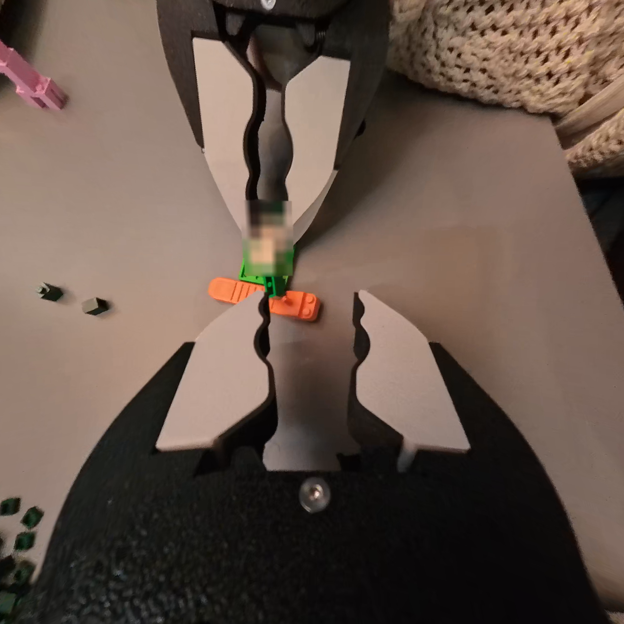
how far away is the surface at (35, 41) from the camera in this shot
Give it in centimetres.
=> approx. 23.3 cm
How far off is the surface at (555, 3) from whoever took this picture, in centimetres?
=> approx. 15.0 cm
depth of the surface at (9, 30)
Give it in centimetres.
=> approx. 23.7 cm
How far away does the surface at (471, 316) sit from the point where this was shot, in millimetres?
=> approx. 164 mm
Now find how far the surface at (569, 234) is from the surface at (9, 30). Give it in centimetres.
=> approx. 49.3 cm
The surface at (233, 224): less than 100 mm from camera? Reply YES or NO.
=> NO
